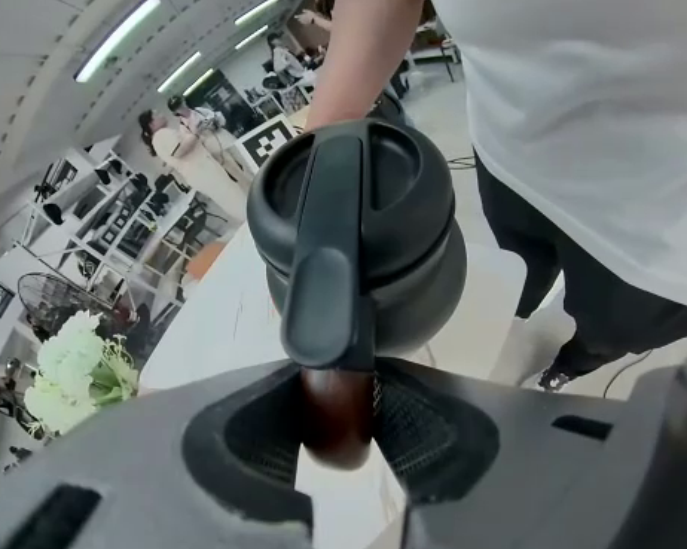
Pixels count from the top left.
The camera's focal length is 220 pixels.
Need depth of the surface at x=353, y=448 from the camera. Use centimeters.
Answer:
8.9 centimeters
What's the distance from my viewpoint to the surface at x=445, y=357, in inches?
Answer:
9.0 inches
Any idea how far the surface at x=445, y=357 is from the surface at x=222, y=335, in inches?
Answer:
16.5 inches
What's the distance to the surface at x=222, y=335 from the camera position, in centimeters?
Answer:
43.5 centimeters
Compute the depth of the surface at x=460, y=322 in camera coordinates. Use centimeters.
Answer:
23.6 centimeters
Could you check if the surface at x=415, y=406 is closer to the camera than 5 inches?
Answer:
yep
